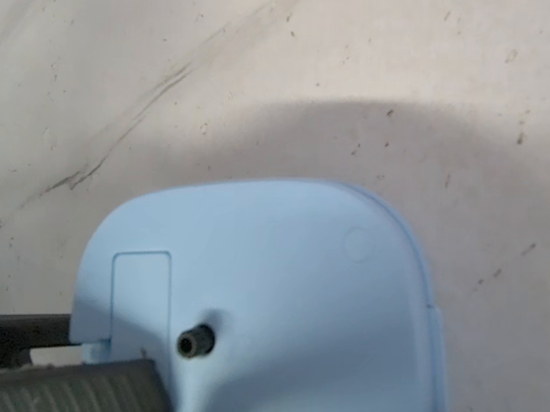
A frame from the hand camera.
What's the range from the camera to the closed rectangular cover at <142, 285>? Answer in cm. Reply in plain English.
The depth of the closed rectangular cover at <142, 285> is 11.1 centimeters.
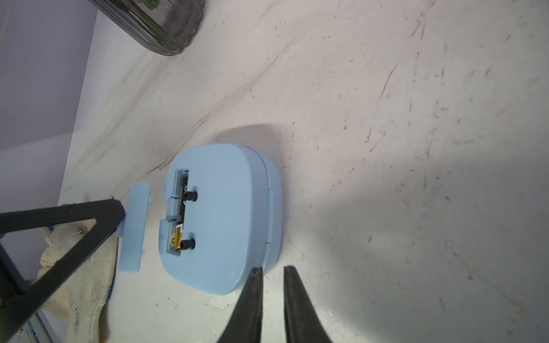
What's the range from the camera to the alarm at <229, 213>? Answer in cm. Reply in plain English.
The depth of the alarm at <229, 213> is 11.6 centimeters.
